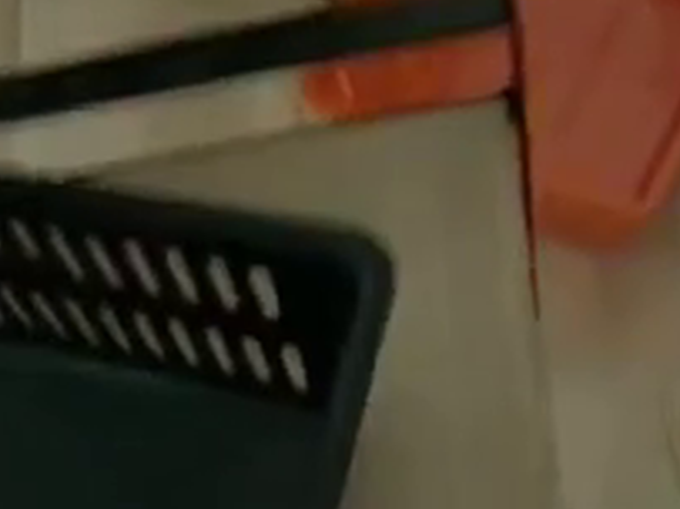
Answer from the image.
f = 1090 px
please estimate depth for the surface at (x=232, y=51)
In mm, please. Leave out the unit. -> 210
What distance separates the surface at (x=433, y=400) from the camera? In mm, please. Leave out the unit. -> 185
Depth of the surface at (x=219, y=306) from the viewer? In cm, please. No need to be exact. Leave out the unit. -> 17
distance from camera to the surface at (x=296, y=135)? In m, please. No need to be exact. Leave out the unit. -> 0.21
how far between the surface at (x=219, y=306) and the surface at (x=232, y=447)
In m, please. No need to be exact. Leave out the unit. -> 0.03
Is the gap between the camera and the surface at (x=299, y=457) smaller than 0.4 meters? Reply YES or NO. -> YES
